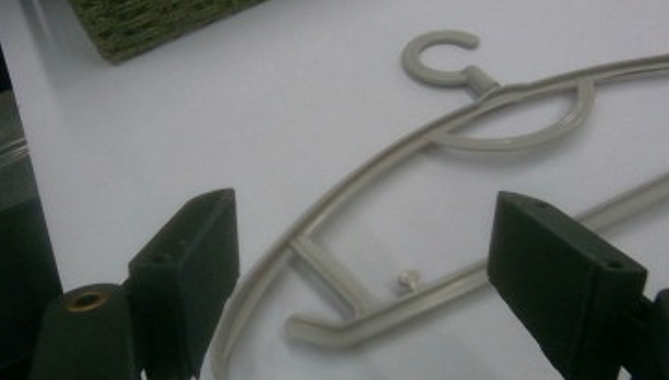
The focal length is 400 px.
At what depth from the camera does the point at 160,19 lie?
12.48 inches

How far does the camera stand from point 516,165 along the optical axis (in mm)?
236

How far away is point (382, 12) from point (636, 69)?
0.622 feet

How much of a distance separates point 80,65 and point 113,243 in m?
0.18

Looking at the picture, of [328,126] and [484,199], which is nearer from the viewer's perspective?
[484,199]

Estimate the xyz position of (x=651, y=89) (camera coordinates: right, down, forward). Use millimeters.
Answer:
(208, -66, 266)

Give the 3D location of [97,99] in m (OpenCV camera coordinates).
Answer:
(-0.178, -0.068, 0.297)

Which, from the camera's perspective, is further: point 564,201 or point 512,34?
point 512,34

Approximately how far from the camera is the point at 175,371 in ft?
0.24

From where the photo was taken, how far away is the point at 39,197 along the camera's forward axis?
0.810 ft

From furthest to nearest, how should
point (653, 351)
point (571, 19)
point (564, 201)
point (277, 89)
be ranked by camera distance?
point (571, 19) > point (277, 89) > point (564, 201) > point (653, 351)

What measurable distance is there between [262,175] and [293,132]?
0.04m

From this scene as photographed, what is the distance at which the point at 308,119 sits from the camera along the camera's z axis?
0.27 meters

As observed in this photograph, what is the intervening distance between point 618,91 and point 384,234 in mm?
190

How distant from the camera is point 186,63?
12.41 inches

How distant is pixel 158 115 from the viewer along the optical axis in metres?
0.28

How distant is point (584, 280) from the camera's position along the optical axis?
7.1 centimetres

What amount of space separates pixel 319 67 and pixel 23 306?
245 millimetres

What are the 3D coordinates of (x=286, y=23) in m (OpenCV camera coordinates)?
(-0.041, -0.142, 0.340)

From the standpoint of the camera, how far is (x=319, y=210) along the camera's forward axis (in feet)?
0.73

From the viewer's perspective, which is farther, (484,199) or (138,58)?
(138,58)

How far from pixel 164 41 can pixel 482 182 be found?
27.3cm

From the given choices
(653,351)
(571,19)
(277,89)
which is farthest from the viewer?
(571,19)
